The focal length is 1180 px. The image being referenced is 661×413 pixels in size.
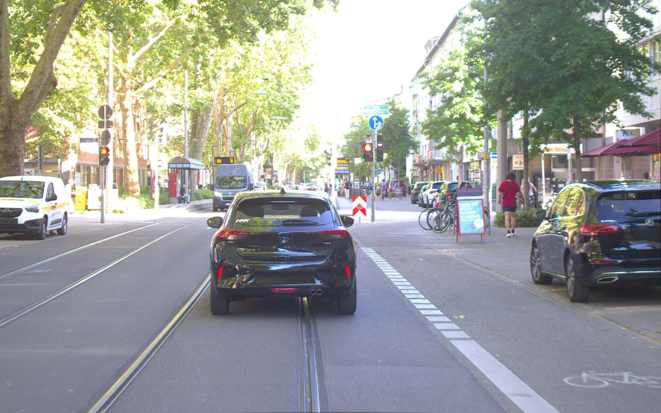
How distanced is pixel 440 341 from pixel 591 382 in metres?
2.51

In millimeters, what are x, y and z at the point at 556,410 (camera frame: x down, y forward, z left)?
(1439, 8194, -1586)

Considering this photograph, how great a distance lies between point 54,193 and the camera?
111 feet

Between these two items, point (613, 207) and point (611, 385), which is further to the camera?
point (613, 207)

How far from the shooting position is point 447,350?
1102 centimetres

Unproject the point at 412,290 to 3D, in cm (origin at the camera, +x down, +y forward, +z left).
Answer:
(128, 1720, -123)

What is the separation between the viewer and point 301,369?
981cm

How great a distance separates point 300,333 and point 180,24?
155 ft

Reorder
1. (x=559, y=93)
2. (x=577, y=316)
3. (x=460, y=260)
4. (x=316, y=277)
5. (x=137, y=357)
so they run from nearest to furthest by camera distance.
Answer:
(x=137, y=357) → (x=316, y=277) → (x=577, y=316) → (x=460, y=260) → (x=559, y=93)

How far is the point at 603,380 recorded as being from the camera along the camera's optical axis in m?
9.54

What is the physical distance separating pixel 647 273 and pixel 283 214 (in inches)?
185

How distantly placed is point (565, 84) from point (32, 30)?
82.0 feet

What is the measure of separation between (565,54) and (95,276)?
50.2 ft

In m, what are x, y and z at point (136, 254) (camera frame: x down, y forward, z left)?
(1.10, 25.28, 4.11)

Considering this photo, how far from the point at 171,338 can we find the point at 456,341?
2845 mm

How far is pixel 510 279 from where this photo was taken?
1933cm

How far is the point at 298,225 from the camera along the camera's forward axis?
42.5 feet

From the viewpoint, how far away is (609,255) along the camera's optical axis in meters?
14.6

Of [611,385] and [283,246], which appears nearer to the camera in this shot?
[611,385]

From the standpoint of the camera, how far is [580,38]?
30138 millimetres

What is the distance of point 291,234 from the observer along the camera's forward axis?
42.5 ft

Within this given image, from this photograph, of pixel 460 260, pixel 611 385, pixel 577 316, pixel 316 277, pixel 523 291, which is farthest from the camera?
pixel 460 260

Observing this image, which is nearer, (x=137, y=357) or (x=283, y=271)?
(x=137, y=357)
